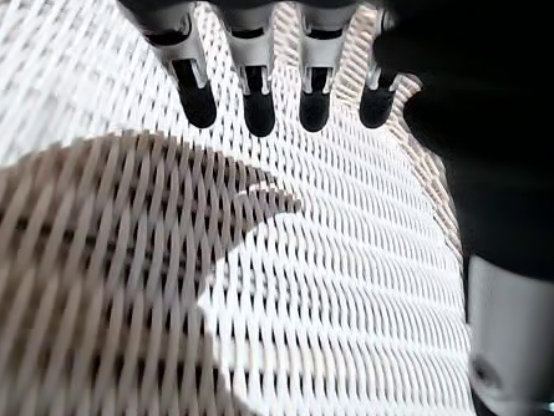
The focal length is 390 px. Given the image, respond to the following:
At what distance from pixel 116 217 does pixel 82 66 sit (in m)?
0.066

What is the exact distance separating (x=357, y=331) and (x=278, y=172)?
0.084 metres

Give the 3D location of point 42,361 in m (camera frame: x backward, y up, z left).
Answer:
(-0.088, -0.036, 0.055)

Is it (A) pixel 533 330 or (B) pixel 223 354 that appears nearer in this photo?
(A) pixel 533 330

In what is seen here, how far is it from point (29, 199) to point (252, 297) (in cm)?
7.6

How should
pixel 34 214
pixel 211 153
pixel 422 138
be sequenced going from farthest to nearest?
pixel 211 153 > pixel 34 214 > pixel 422 138

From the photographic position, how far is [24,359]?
0.086 m

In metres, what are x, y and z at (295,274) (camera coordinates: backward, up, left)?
(-0.161, -0.028, -0.008)

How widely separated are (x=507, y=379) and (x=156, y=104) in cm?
15.2

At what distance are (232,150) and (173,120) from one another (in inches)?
1.15

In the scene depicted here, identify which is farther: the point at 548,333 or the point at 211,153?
the point at 211,153

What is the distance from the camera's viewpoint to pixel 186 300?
0.121 metres

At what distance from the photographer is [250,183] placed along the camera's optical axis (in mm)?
176

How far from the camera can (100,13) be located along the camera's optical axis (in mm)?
173

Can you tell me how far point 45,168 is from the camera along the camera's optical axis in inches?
4.54

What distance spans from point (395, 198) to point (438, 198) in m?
0.049

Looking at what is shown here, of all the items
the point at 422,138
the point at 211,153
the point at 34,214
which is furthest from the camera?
the point at 211,153

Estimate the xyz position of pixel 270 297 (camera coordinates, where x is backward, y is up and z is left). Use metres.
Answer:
(-0.145, -0.034, 0.002)

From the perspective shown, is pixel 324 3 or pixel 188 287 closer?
pixel 324 3

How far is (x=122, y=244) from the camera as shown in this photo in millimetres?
118

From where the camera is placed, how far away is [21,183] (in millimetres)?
108

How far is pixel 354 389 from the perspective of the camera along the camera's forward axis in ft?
0.476

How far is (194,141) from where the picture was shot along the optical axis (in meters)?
0.168
